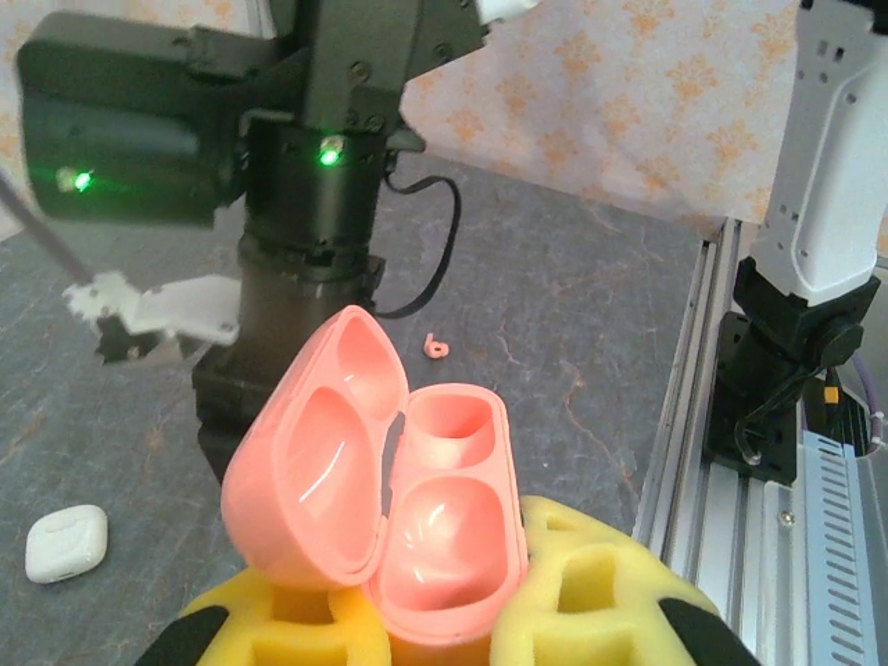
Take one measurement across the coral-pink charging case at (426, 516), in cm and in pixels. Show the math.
True size ≈ 3.9 cm
Endpoints: (263, 411), (522, 577)
Apparent size = sqrt((522 - 263)^2 + (577 - 411)^2) = 308 px
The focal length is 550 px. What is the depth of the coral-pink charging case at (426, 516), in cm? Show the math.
Depth = focal length * true size / apparent size = 550 * 3.9 / 308 = 7.0 cm
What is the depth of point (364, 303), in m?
0.26
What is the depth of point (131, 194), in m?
0.19
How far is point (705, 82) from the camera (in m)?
0.65
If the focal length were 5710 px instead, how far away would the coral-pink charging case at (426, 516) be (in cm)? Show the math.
Depth = focal length * true size / apparent size = 5710 * 3.9 / 308 = 72.3 cm
